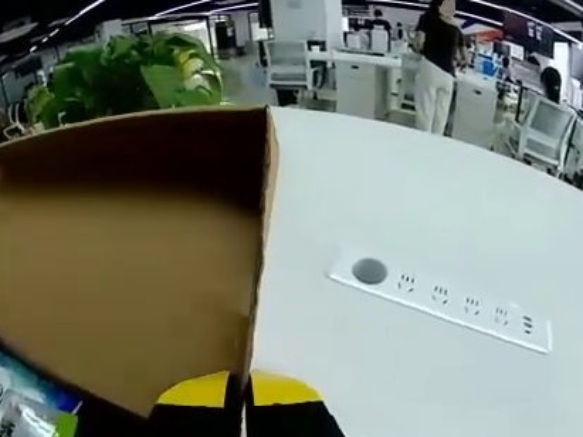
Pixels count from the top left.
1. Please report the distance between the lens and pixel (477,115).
216.0 centimeters
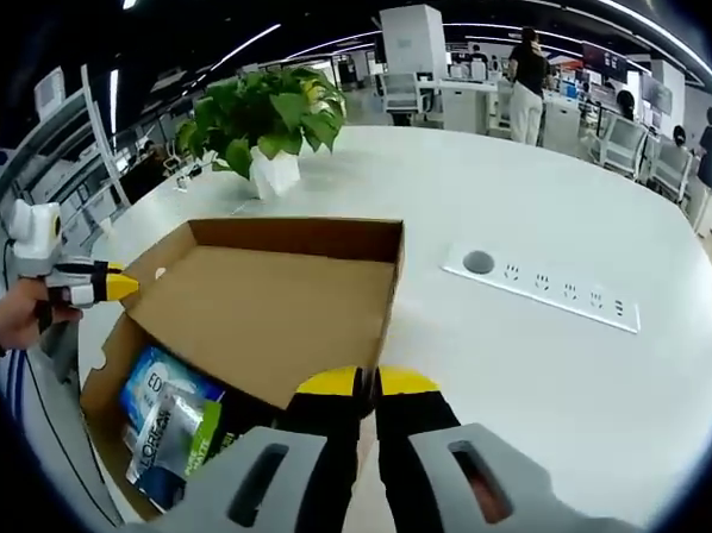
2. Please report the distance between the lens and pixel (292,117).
36.0 centimeters
